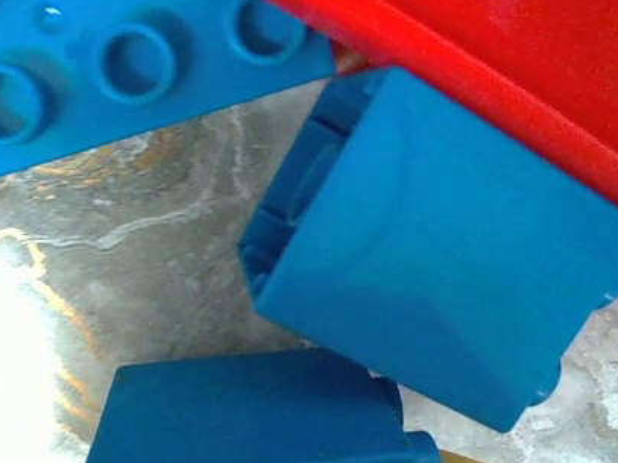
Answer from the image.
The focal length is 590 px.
1. How far away does point (x=532, y=129) sit from the point where this was shot, in centimeters? Answer in a sentence.
The z-distance from the camera to point (x=532, y=129) is 6.9 cm.
2. Now find how far the flat blue plate at (x=91, y=18) is from the red wall at (x=501, y=5). Answer in centimeters. Answer in a sentence.
A string stretched from the red wall at (x=501, y=5) to the flat blue plate at (x=91, y=18) would measure 4.5 cm.
3. Report the depth value at the flat blue plate at (x=91, y=18). Answer in centimeters. Answer in a sentence.
The distance from the camera to the flat blue plate at (x=91, y=18) comes out to 6.8 cm.
4. Give me the depth of the red wall at (x=501, y=5). Answer in centimeters. Answer in a sentence.
The image puts the red wall at (x=501, y=5) at a depth of 5.9 cm.
5. What's the range from the camera to point (x=337, y=117), in centimeters? Answer in a sentence.
Judging by eye, point (x=337, y=117) is 8.3 cm from the camera.
6. I want to know how far point (x=588, y=178) is from the camera. Answer in centimeters. Answer in a sentence.
From where the picture was taken, point (x=588, y=178) is about 7.3 cm away.
